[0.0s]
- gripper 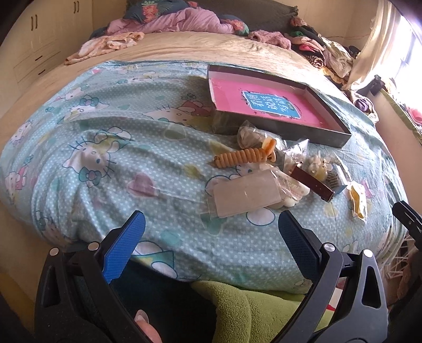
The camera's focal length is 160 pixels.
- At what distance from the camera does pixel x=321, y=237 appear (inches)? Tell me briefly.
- Around 6.5 inches.
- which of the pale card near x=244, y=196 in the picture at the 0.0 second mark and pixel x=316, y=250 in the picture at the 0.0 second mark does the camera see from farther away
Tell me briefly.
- Farther: the pale card near x=244, y=196 in the picture at the 0.0 second mark
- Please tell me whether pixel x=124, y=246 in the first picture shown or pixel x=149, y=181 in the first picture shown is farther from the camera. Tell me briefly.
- Pixel x=149, y=181 in the first picture shown, by depth.
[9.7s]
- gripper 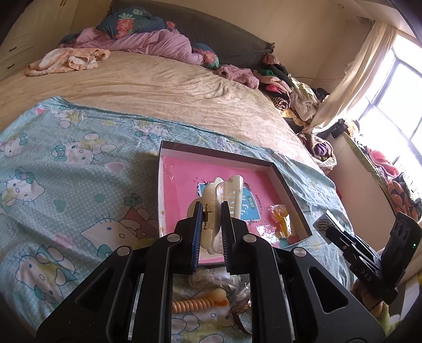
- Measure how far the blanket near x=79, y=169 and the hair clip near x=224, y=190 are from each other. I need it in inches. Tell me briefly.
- Just about 9.0 inches.
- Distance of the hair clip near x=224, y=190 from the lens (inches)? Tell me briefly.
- 5.4 inches.
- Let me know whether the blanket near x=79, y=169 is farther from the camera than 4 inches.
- yes
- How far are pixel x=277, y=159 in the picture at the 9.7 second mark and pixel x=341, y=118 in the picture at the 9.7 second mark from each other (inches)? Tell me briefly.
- Somewhere around 66.7 inches.
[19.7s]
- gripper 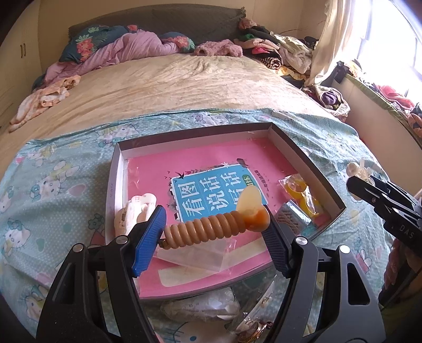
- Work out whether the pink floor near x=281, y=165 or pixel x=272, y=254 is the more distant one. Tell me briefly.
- The pink floor near x=281, y=165 is deeper.
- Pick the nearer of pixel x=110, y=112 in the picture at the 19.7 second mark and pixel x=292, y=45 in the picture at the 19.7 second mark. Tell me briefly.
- Pixel x=110, y=112 in the picture at the 19.7 second mark is nearer the lens.
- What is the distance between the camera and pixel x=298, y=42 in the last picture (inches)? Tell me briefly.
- 47.8 inches or so.
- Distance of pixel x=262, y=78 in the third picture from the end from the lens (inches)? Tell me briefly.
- About 14.4 inches from the camera.
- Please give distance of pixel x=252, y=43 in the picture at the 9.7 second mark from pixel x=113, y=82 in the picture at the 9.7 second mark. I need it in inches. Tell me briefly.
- It's about 70.9 inches.
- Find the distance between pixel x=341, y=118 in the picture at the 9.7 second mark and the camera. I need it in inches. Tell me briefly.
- Maybe 55.3 inches.
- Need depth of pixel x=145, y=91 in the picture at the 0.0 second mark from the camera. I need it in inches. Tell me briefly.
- Pixel x=145, y=91 in the picture at the 0.0 second mark sits about 11.3 inches away.
